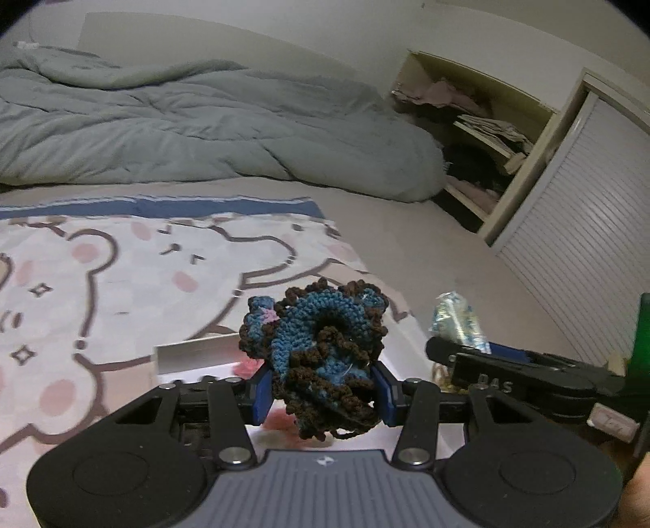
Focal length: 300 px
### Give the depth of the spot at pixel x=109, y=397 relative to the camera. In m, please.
0.24 m

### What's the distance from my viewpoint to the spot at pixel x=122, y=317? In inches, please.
12 in

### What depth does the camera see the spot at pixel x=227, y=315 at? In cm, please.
39 cm

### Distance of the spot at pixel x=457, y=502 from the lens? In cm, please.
4 cm

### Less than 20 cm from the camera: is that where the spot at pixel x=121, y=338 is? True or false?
false

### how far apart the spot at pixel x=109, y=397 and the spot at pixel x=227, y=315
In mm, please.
190 mm

